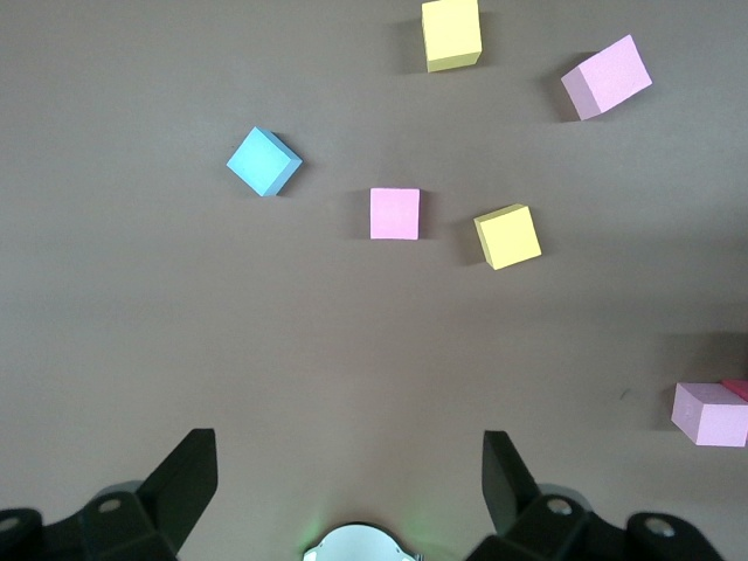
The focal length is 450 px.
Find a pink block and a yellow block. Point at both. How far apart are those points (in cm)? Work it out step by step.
Pink block: at (393, 205), depth ≈ 55.8 cm
Yellow block: at (507, 236), depth ≈ 55.5 cm
Offset across the image ≈ 14.6 cm
Depth offset = 55.8 − 55.5 = 0.3 cm
Straight-line distance = √(offset across the image² + depth offset²) = √(14.6² + 0.3²) = 14.6 cm
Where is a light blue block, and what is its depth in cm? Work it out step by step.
Location: (263, 160)
Edge pixels: (247, 183), (280, 142)
Span in the image = √((280 − 247)² + (183 − 142)²) = 53 px
Physical span ≈ 6.5 cm
Depth = focal length × physical span ÷ span in the image = 450 × 6.5 ÷ 53 = 55.2 cm
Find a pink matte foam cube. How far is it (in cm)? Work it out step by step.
Location: (611, 75)
Edge pixels: (593, 56), (620, 102)
Span in the image = √((620 − 593)² + (102 − 56)²) = 53 px
Physical span ≈ 5.9 cm
Depth = focal length × physical span ÷ span in the image = 450 × 5.9 ÷ 53 = 50.1 cm
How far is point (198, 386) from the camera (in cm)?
70.7
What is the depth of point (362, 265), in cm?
64.1
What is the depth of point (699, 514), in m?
0.688
